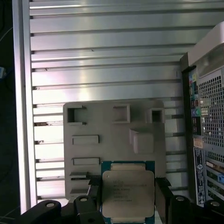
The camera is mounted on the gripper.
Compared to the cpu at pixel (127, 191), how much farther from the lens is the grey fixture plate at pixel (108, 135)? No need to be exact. 25 cm
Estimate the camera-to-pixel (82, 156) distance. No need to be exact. 39 cm
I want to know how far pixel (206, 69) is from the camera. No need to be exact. 32 cm
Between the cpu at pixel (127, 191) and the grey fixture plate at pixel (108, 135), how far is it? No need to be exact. 25 cm
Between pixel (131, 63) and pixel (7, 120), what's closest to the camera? pixel (131, 63)
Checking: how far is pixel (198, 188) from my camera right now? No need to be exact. 38 cm
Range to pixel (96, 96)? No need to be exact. 41 cm
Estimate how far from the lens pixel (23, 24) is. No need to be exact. 41 cm
